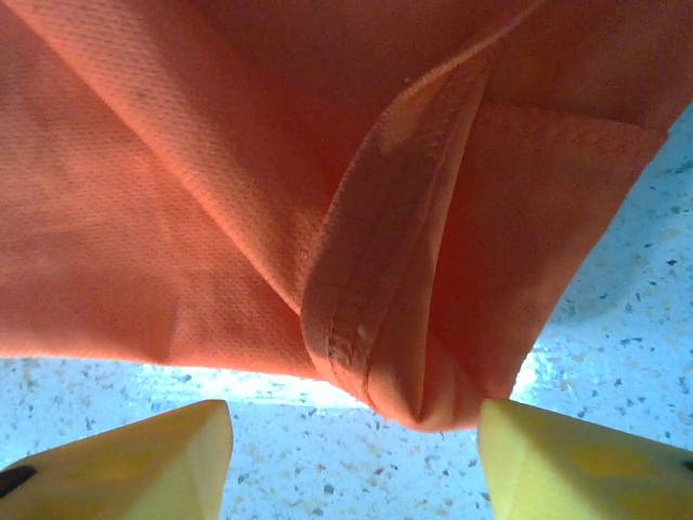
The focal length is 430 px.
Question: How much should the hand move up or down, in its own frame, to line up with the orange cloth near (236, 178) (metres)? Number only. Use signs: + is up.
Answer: +0.047

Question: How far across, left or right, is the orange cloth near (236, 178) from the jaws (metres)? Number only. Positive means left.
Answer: +0.027

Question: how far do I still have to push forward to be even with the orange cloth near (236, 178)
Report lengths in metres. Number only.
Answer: 0.026

